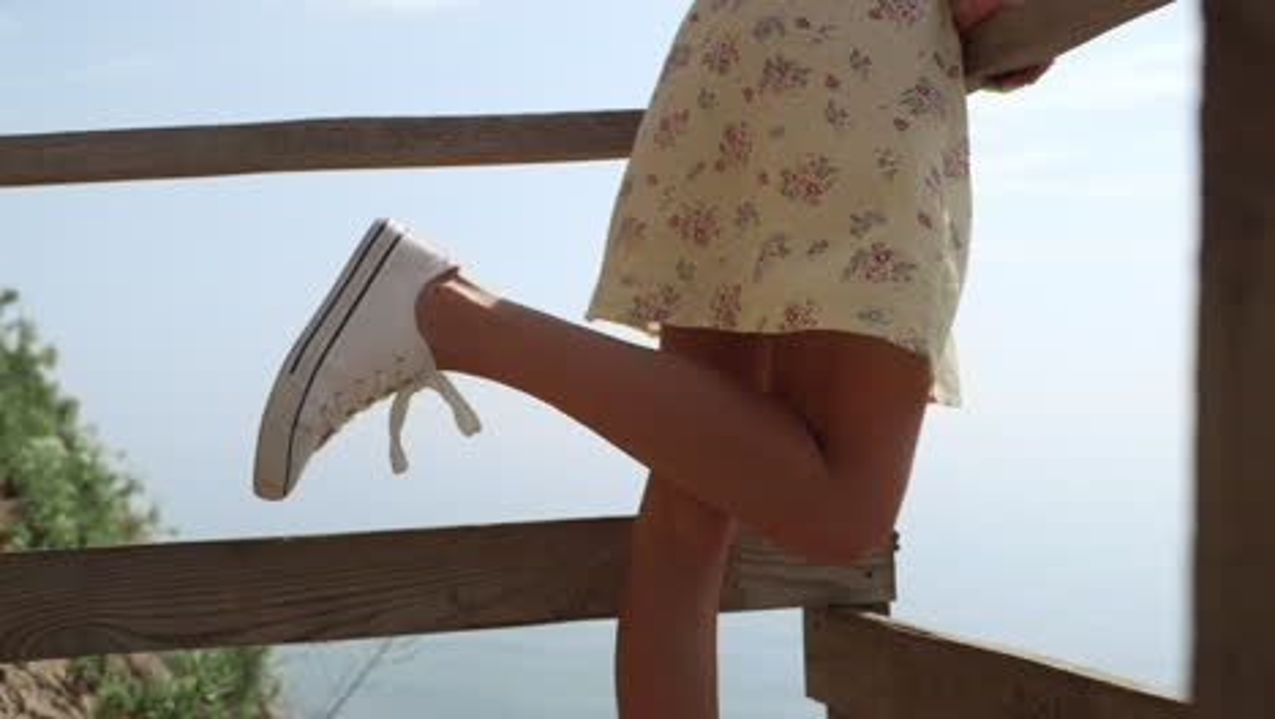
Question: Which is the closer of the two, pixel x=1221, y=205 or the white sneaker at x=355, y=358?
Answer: Pixel x=1221, y=205.

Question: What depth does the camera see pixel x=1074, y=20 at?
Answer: 6.6 ft.

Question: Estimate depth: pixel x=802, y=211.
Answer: 6.3 ft.

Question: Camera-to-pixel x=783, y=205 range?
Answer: 6.4 ft.

